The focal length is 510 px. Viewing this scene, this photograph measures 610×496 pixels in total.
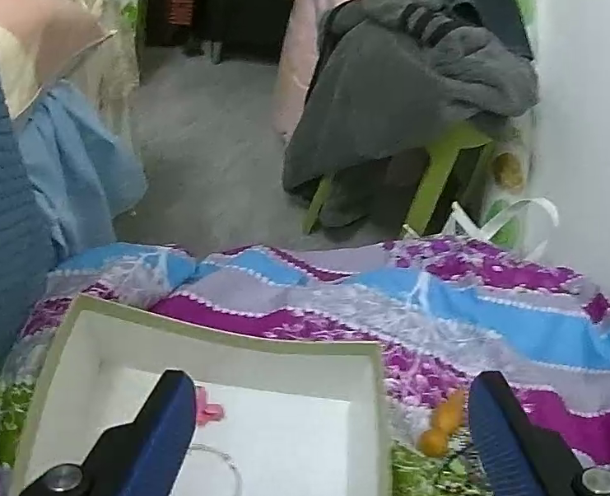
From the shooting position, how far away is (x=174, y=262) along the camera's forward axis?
51.4 cm

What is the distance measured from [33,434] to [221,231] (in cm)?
85.2

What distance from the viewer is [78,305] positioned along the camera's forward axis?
0.36 m

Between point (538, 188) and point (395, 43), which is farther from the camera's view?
point (538, 188)

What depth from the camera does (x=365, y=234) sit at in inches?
47.30

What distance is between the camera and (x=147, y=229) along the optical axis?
1.09 metres

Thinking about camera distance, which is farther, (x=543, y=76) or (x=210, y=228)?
(x=210, y=228)

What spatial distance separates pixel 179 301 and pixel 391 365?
217mm

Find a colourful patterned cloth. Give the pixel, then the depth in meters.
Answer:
[543,315], 0.540 meters

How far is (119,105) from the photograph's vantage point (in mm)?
817

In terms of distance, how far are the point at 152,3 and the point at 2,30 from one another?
127.3 centimetres

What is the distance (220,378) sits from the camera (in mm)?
430

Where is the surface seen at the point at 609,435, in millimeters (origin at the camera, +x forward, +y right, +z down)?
(455, 332, 207)

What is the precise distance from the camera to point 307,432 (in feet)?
1.40

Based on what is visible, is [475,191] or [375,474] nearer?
[375,474]

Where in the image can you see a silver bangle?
(214,484)

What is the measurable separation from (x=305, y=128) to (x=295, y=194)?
18.4cm

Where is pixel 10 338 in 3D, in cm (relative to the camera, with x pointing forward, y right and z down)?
(36.7, -24.7, 7.5)

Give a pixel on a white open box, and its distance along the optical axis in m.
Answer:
(66, 365), 0.350 m

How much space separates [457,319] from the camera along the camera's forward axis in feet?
1.74
